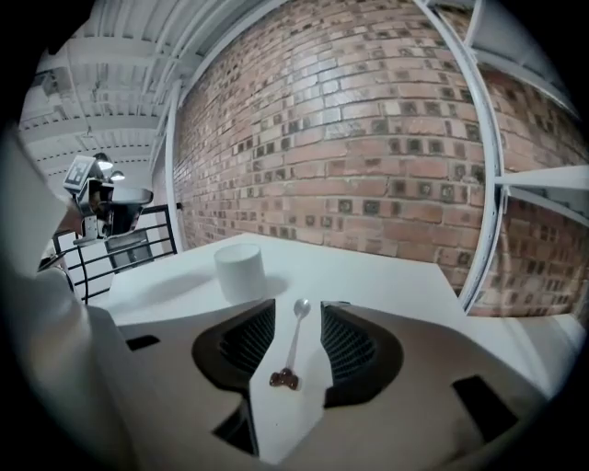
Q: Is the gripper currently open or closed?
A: The gripper is open, with a visible gap between its two fingers.
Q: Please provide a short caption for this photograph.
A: Spoon and white cup on a table
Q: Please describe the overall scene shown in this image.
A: A wide-angle view shows a white table holding a white cup and a small spoon with a brown decorative end, with the gripper's dark ribbed fingers in the foreground. A red brick wall stands behind the table, with white metal framing to the right. On the left, a mechanical device and a dark railing are visible beneath a white ceiling.
Q: In this picture, how far from the camera is the cup seen at (240, 271)? Tell me briefly.
A: About 19.8 cm.
